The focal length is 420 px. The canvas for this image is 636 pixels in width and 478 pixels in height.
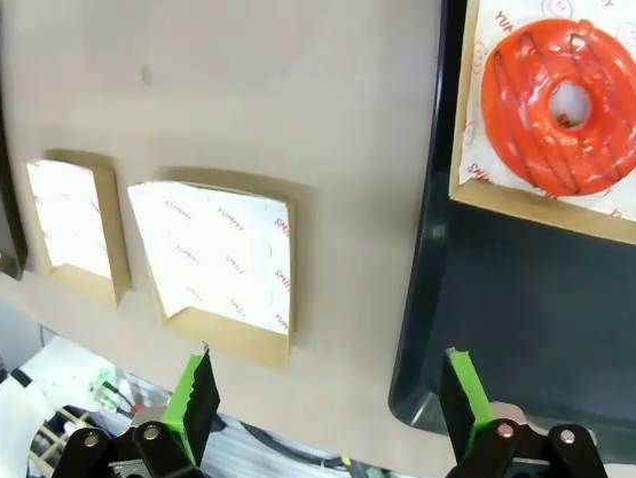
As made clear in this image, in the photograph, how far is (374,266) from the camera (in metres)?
0.29

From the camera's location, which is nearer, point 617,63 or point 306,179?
point 617,63

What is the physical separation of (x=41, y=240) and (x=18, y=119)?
14.3cm

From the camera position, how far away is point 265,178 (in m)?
0.29

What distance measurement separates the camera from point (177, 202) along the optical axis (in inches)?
12.00

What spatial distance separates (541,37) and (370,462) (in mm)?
394

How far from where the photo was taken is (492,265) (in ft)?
0.82

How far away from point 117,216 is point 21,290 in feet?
1.08

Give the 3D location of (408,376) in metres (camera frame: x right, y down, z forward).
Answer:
(0.068, 0.103, 0.297)

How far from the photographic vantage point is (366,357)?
0.33 m

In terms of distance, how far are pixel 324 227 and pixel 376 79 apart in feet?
0.35

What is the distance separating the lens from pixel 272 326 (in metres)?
0.35

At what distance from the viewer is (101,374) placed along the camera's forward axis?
2.348 feet

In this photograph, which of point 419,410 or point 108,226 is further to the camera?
point 108,226

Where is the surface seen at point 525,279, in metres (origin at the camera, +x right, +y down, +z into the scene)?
(0.134, 0.025, 0.246)

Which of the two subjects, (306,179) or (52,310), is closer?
(306,179)

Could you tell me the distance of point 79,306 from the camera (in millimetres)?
461

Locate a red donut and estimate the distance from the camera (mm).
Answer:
(564,107), 195 mm
